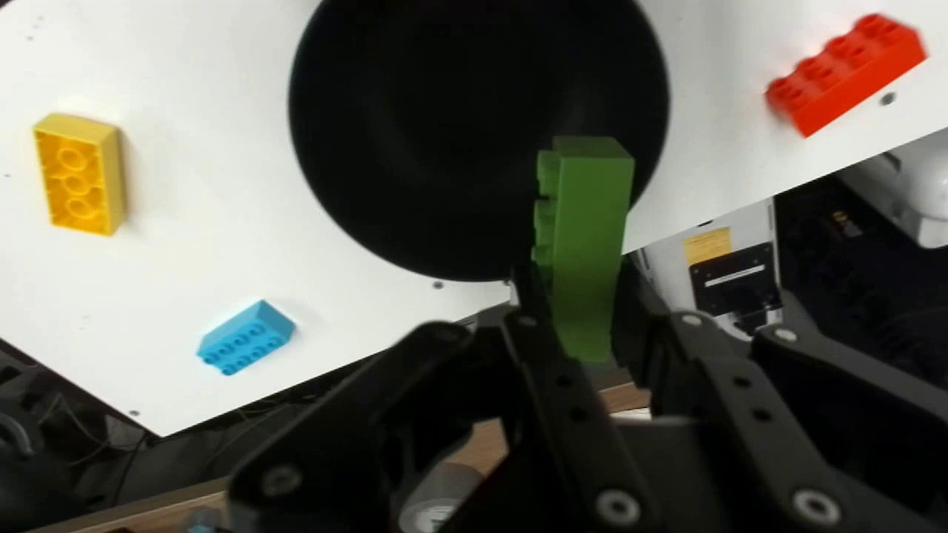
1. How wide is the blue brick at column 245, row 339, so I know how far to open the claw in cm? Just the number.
3.5
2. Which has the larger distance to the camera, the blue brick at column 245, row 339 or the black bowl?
blue brick
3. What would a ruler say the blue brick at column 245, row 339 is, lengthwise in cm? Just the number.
6.7
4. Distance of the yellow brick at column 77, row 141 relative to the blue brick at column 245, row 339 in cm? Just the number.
15.7
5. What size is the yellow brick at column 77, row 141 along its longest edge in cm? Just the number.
6.5
